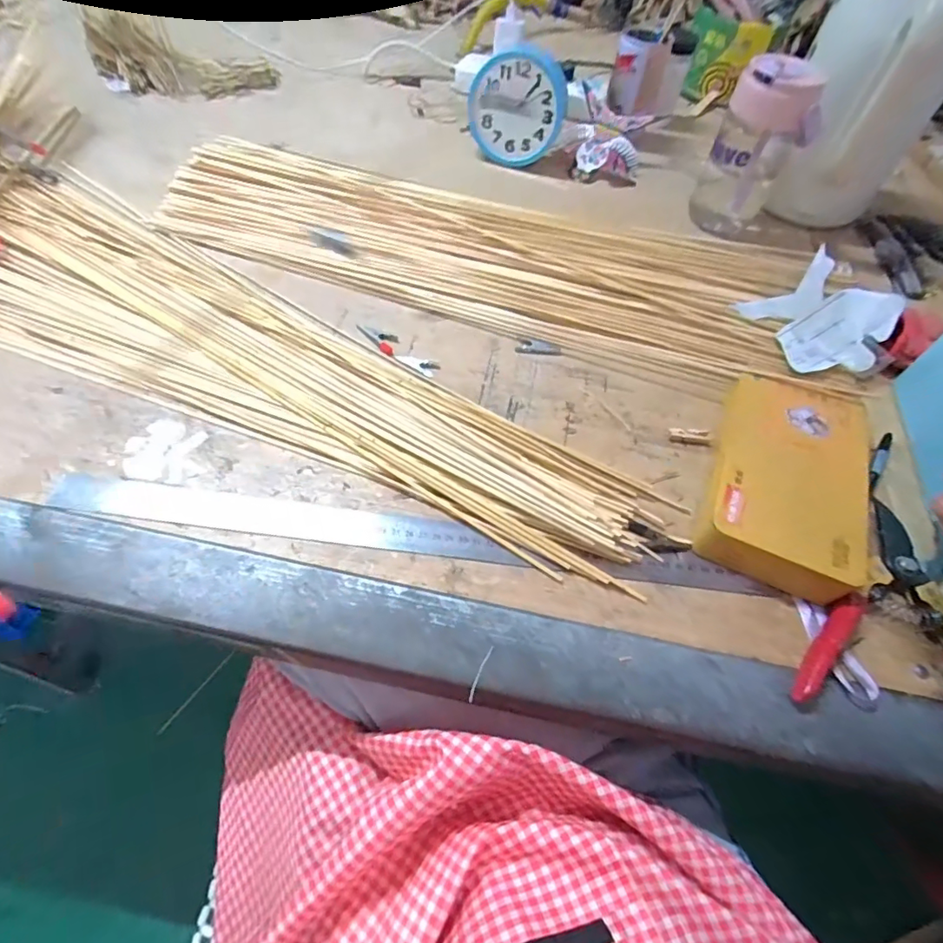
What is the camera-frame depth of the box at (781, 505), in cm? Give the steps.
Edges: (796, 380), (796, 598)
Actual size parallel to the image plane: about 17.2 cm
Size in the image = 598 - 380 = 218 px
Focal length: about 530 px
Depth = focal length * actual size / size in the image = 530 * 17.2 / 218 = 41.8 cm
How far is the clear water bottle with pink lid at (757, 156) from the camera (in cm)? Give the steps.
Edges: (796, 57), (723, 236)
Actual size parallel to the image plane: about 21.5 cm
Size in the image = sqrt((796 - 723)^2 + (236 - 57)^2) = 193 px
Depth = focal length * actual size / size in the image = 530 * 21.5 / 193 = 59.0 cm
